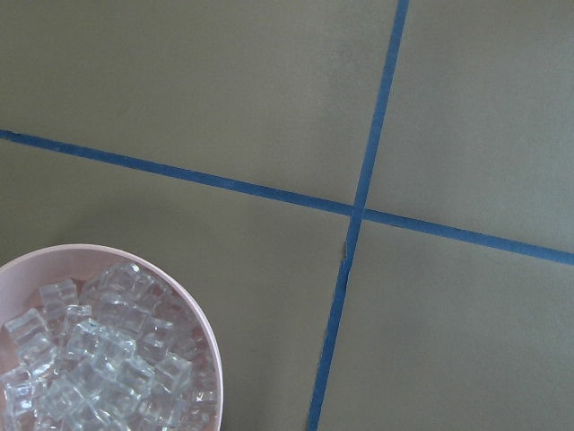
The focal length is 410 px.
- How far is it from point (465, 373) over to point (134, 232) (centimeters)? Digits only.
= 32.0
- I'd like the distance from the camera to point (465, 373). Use centimeters. Digits only.
= 35.5
- depth of point (134, 232)
Use centimeters. Digits only.
= 38.4
